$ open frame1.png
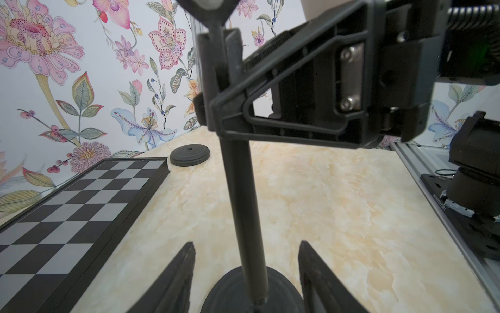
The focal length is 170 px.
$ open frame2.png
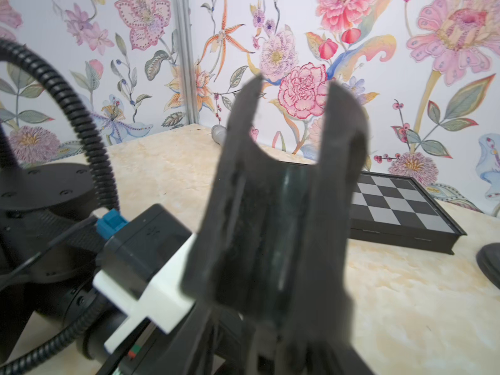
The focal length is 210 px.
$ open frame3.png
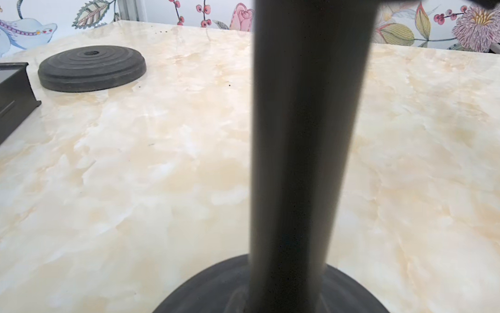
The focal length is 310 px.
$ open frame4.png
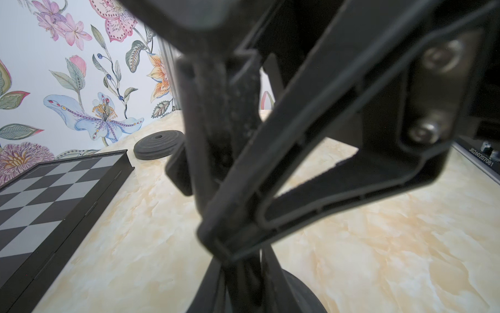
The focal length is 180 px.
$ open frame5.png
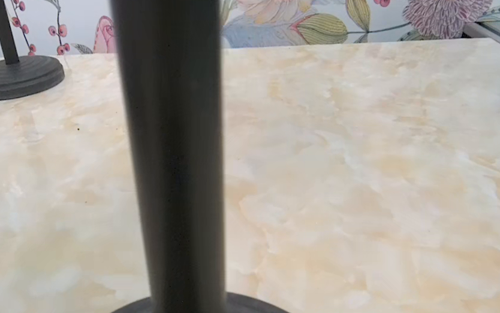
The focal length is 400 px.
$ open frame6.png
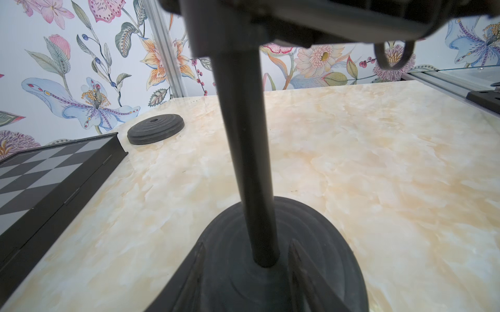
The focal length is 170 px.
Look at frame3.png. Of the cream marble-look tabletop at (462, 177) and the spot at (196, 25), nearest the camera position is the cream marble-look tabletop at (462, 177).
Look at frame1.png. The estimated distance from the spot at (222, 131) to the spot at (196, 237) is 25.2 cm.
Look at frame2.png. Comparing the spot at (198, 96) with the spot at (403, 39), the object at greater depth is the spot at (198, 96).
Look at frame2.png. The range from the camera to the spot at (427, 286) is 26.3 cm.
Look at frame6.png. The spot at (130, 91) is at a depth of 52.0 cm.
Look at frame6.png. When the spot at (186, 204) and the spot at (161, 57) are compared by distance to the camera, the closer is the spot at (186, 204).
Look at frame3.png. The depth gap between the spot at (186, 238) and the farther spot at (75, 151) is 7.1 cm.
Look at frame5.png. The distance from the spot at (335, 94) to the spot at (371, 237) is 19.3 cm.
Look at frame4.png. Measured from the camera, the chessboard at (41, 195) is 23.7 cm away.
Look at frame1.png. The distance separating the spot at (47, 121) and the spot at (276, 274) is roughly 52.4 cm.
